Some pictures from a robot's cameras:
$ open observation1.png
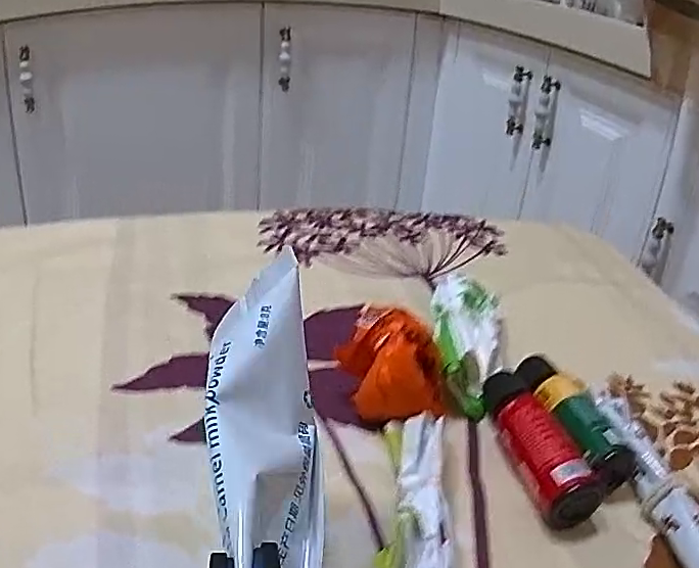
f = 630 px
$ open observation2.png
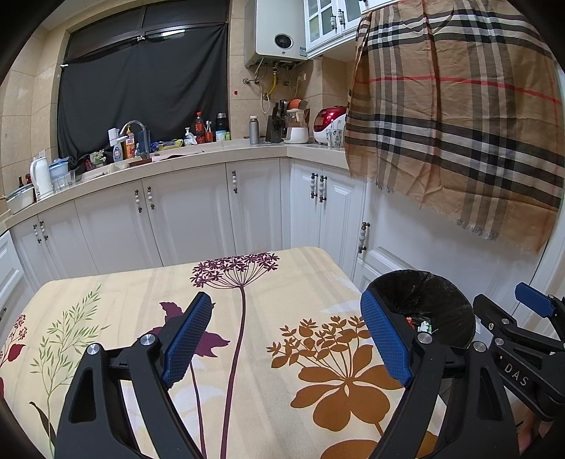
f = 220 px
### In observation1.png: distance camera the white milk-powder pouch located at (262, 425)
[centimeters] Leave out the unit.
13.6

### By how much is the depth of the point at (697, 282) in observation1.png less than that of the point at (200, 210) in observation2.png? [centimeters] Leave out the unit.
35.9

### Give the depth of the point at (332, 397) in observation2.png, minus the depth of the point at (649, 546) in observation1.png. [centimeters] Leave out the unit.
-3.0

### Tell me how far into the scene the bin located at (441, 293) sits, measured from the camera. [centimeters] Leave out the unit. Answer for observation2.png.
42.3

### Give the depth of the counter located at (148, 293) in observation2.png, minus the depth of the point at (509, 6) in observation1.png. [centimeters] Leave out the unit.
-61.4

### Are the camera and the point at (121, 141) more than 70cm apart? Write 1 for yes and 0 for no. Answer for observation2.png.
1

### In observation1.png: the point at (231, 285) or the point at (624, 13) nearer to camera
point at (231, 285)

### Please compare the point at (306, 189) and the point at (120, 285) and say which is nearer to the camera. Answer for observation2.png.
point at (120, 285)

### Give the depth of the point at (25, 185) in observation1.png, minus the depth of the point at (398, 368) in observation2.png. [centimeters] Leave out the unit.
93.3

